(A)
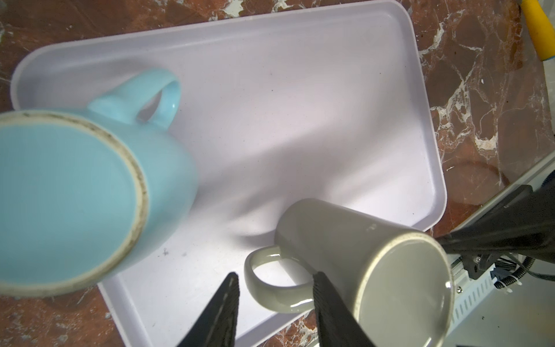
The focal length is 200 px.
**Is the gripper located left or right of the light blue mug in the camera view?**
right

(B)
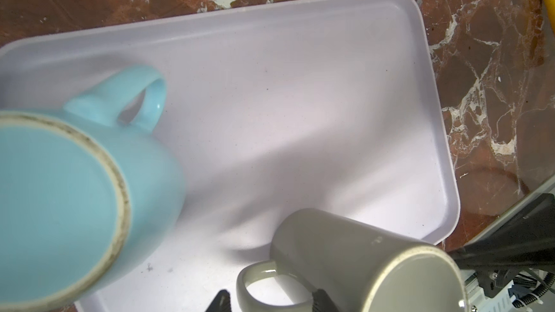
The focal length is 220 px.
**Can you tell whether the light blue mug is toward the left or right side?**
left

